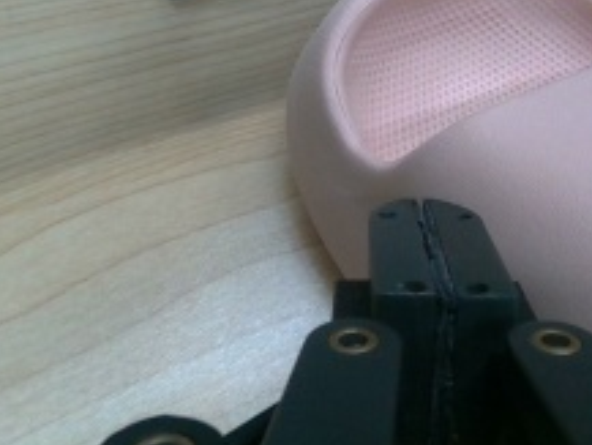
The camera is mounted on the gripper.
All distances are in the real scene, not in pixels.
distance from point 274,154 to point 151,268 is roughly 4.3 cm
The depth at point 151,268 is 14.4 cm.
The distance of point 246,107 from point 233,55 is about 1.8 cm.
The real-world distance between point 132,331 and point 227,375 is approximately 2.3 cm.
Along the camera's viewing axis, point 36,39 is 17.0 cm out.
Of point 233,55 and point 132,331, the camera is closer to point 132,331.
